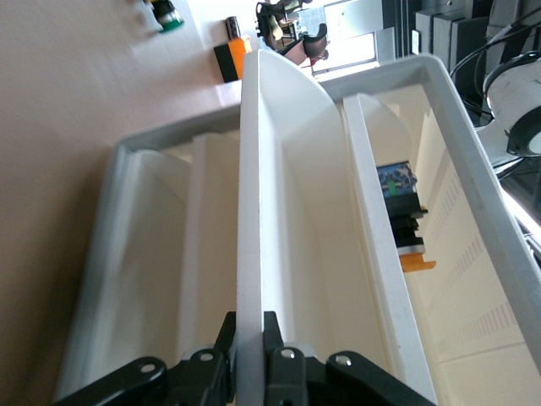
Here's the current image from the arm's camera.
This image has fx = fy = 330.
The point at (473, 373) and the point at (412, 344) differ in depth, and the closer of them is the point at (412, 344).
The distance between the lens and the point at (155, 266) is 0.277m.
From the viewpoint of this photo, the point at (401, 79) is 0.255m away.
